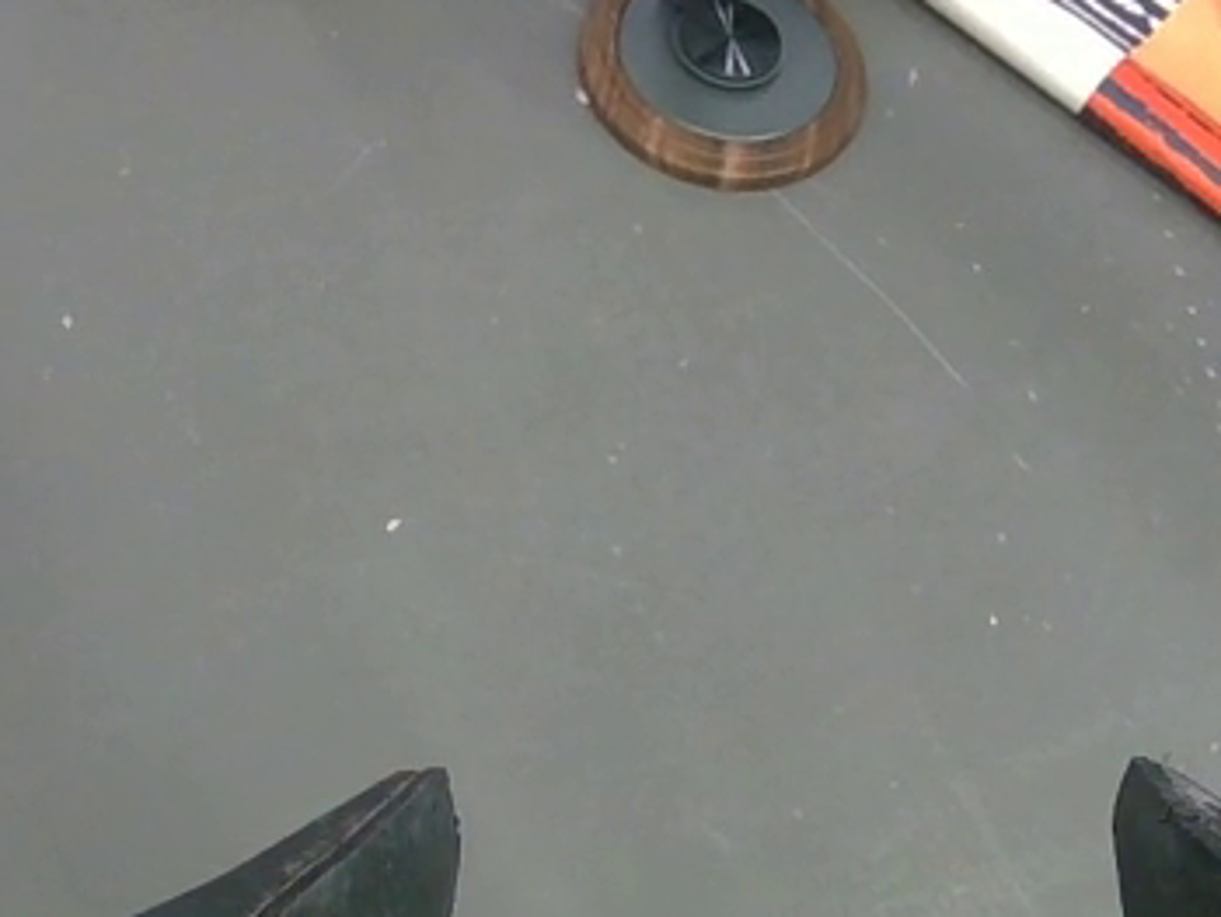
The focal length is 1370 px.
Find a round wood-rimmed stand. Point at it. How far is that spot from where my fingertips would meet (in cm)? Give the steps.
Where the fingertips would meet: at (780, 802), depth ≈ 14.9 cm
Round wood-rimmed stand: at (720, 74), depth ≈ 43.0 cm
Ahead = object depth - fingertip depth = 43.0 - 14.9 = 28.1 cm
Right of the fingertips ≈ -1.7 cm
Down from the fingertips ≈ -19.4 cm
Total distance = sqrt(ahead^2 + right^2 + down^2) = sqrt(28.1^2 + (-1.7)^2 + (-19.4)^2) = 34.2 cm
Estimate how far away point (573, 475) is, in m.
0.383
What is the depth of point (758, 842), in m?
0.355
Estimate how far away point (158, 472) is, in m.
0.360
